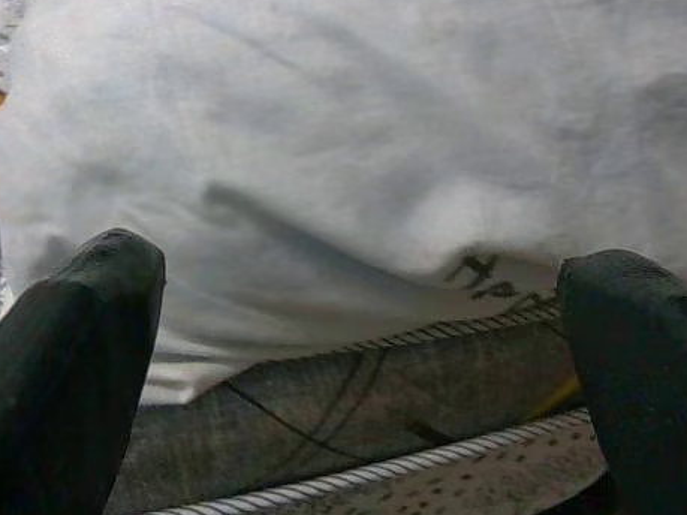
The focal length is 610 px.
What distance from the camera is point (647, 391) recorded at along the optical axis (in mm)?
79

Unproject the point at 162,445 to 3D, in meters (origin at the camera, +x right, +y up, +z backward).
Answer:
(-0.068, -0.071, -0.228)

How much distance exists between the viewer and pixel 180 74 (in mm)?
177

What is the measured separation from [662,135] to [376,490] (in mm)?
207

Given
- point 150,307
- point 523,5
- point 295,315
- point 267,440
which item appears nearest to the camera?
point 150,307

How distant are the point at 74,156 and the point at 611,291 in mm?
159

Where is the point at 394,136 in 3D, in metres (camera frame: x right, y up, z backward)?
(0.015, 0.035, -0.177)

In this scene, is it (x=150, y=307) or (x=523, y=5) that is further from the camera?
(x=523, y=5)

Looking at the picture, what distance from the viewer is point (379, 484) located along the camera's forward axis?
0.982 ft

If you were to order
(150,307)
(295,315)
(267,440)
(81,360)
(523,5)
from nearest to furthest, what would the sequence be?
(81,360), (150,307), (523,5), (295,315), (267,440)

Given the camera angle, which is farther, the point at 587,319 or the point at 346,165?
the point at 346,165

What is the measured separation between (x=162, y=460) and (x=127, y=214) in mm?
102

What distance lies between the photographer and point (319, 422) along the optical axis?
0.25 m

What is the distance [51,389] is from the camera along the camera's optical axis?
0.06 meters

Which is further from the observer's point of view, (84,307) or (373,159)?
(373,159)

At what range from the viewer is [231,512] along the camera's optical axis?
0.820ft

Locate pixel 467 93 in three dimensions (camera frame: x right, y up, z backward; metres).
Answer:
(0.036, 0.047, -0.176)

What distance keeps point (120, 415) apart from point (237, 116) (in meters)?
0.11

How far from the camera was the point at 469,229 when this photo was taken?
182 millimetres

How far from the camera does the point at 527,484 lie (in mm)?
369

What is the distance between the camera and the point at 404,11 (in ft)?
0.57

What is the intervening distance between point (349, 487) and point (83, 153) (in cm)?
17.7

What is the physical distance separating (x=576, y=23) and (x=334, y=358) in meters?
0.14
